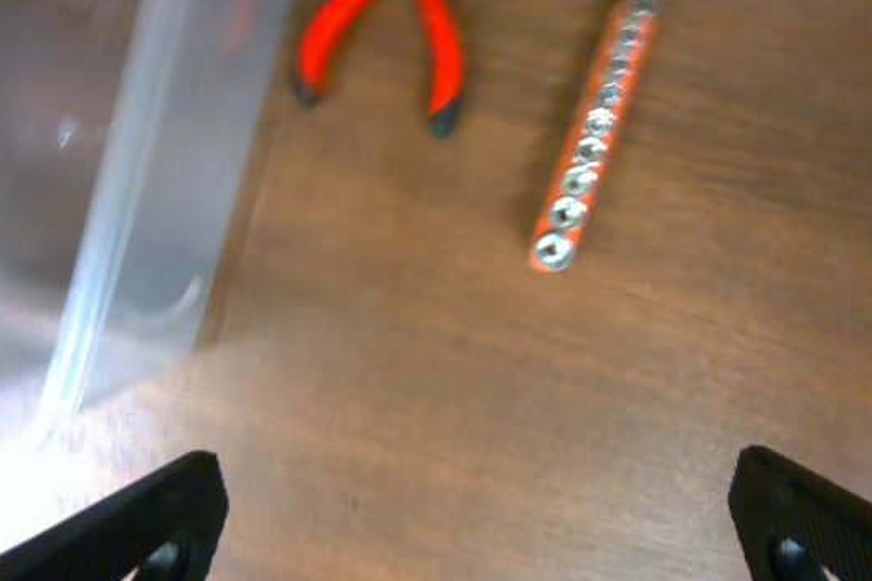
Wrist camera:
Horizontal direction for moving the pliers at pixel (336, 17) to the orange socket rail at pixel (630, 32)? (left/right)
right

Moving the gripper 5 inches ahead, are its fingertips carried past the pliers at pixel (336, 17)?
no

